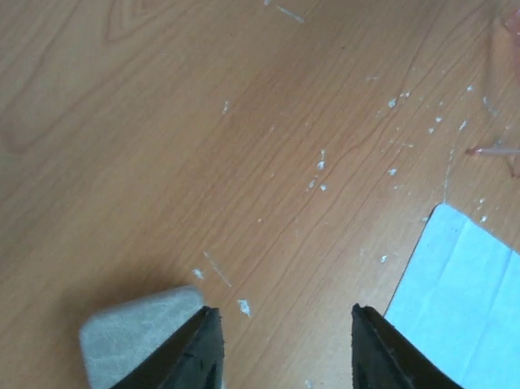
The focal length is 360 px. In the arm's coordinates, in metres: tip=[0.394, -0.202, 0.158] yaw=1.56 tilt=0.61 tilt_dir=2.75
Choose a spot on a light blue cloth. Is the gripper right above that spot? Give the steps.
Light blue cloth: pixel (472, 303)
Spot straight below the gripper: (231, 279)
Offset right in the picture: about 0.190 m
Offset up in the picture: about -0.026 m
Picture right, in the arm's axes = (cos(yaw), sin(yaw)) = (cos(1.56), sin(1.56)) = (0.011, 1.000)
Picture up, in the arm's axes = (-sin(yaw), cos(yaw)) = (-1.000, 0.011)
Move = offset right * picture right + offset up * picture up = 0.190 * (0.011, 1.000) + (-0.026) * (-1.000, 0.011) = (0.028, 0.190) m
New position = tip + move = (0.394, -0.202) + (0.028, 0.190) = (0.422, -0.012) m
Length of the move = sqrt(0.028^2 + 0.190^2) = 0.192 m
Lined up (within 0.02 m)? 0.192 >= 0.02, so no
